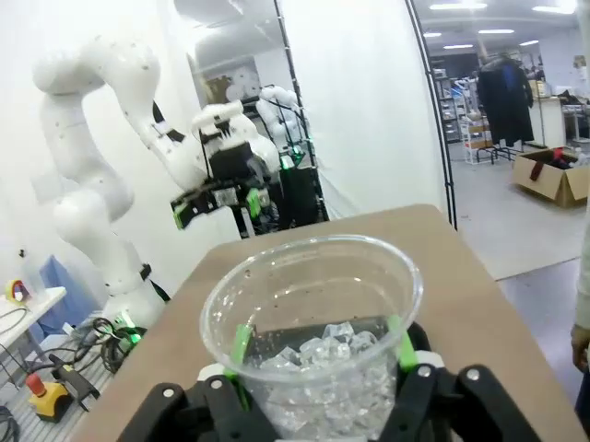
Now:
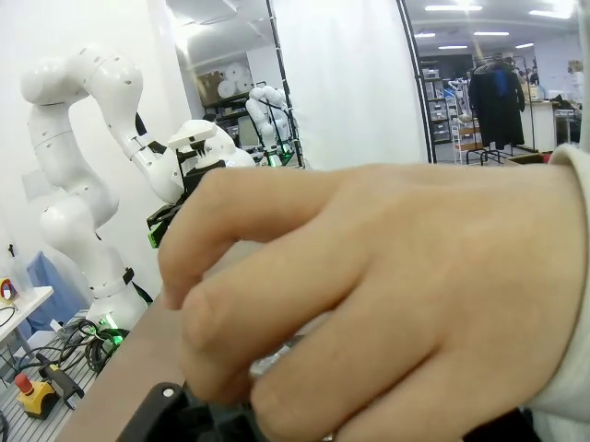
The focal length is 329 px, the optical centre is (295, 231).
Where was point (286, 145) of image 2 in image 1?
[297, 147]
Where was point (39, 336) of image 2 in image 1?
[51, 340]
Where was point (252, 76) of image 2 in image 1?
[259, 80]
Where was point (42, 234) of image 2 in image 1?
[56, 227]
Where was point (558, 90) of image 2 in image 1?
[565, 86]
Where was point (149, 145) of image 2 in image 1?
[168, 134]
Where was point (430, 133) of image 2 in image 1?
[443, 131]
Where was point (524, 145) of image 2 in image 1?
[533, 141]
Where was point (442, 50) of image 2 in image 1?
[448, 49]
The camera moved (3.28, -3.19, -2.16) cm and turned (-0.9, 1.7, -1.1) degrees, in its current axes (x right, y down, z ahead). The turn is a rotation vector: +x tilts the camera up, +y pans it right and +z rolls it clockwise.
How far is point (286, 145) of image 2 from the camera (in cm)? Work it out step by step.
Match in image 1: (297, 147)
Lens distortion: small
Corrected for the turn = (297, 147) rotated by (0.9, -1.7, 1.1) degrees = (289, 141)
Parallax in y = 141 − 145 = -4 px, too small to triangulate
Depth ≈ 287.3 cm
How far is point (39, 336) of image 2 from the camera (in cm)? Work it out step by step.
Match in image 1: (51, 340)
Lens distortion: too large to triangulate
Depth ≈ 124.5 cm
